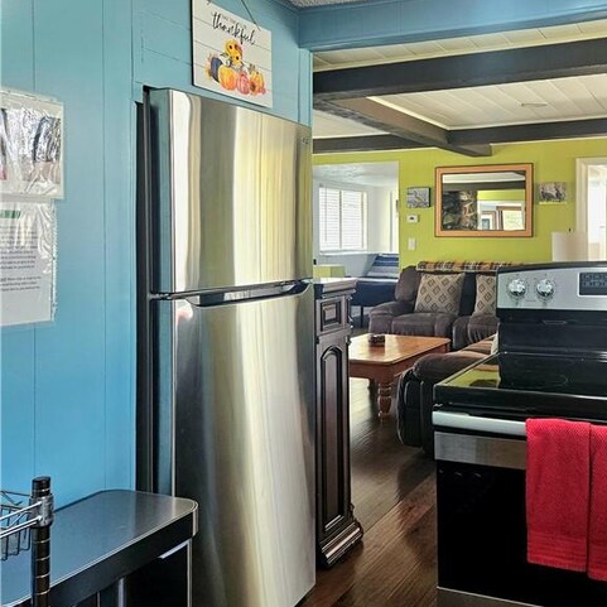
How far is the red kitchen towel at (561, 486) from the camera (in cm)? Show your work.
Opposite edges: (557, 418), (557, 569)
True size: about 32.2 cm
Size in pixels = 569 - 418 = 151 px
Focal length: about 680 px
Distance = focal length * true size / size in pixels = 680 * 32.2 / 151 = 145.0 cm
